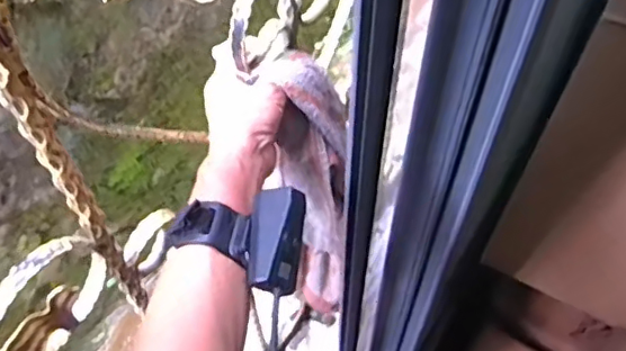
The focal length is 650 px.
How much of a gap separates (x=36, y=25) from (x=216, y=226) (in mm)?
1132

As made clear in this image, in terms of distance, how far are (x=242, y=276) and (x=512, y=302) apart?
942mm

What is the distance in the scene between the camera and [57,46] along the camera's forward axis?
1.47 meters

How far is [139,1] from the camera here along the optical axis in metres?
1.62

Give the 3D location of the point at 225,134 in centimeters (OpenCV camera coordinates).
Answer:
(-6.8, -3.2, 50.3)

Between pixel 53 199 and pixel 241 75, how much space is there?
1.31m

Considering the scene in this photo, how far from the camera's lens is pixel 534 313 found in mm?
1249

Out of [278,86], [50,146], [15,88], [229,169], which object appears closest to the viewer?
[15,88]

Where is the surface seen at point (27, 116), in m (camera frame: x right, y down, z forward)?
(-0.154, -0.032, 0.351)

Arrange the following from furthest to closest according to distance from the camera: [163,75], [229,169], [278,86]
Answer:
[163,75] > [278,86] > [229,169]

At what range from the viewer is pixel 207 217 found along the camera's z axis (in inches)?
17.55

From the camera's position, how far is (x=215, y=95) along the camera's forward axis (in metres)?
0.54

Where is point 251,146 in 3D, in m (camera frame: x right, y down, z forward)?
(-0.047, -0.022, 0.493)

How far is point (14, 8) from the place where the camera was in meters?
1.32

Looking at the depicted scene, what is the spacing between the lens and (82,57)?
156.5 centimetres

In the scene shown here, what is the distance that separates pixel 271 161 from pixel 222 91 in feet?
0.26

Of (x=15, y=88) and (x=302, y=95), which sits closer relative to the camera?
(x=15, y=88)

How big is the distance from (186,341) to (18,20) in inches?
45.69

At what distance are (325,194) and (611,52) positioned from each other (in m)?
0.36

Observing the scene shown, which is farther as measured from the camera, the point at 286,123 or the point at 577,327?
the point at 577,327

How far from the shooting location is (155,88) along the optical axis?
6.078 feet

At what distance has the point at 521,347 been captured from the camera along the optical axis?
1.24 metres

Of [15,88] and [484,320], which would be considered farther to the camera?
[484,320]
